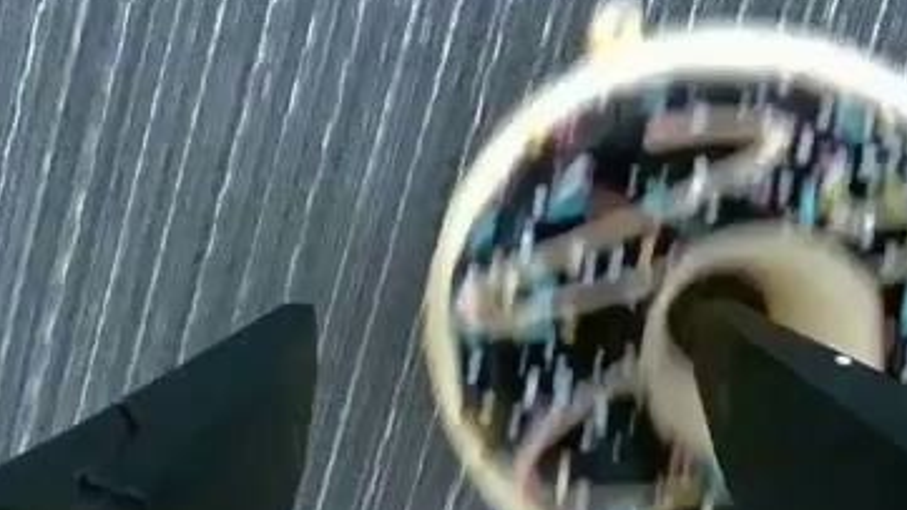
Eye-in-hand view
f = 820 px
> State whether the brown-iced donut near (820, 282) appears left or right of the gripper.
Right
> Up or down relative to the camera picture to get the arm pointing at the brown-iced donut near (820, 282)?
Up
